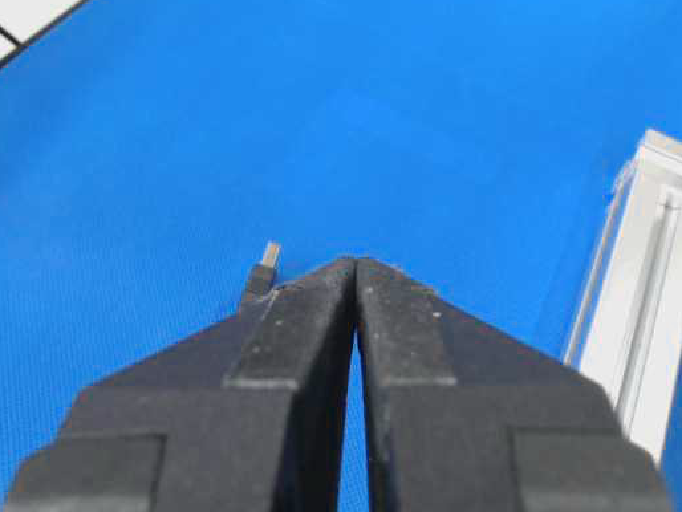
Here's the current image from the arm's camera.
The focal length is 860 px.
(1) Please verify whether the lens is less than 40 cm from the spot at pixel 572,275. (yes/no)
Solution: yes
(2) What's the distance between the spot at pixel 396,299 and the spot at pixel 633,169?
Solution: ~23.4 cm
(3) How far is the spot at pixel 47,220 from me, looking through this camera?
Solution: Roughly 28.3 cm from the viewpoint.
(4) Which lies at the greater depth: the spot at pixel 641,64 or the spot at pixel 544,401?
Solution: The spot at pixel 641,64 is further.
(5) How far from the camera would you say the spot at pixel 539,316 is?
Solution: 29.7 cm from the camera.
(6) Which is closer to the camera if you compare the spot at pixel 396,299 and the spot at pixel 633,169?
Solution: That's the spot at pixel 396,299.
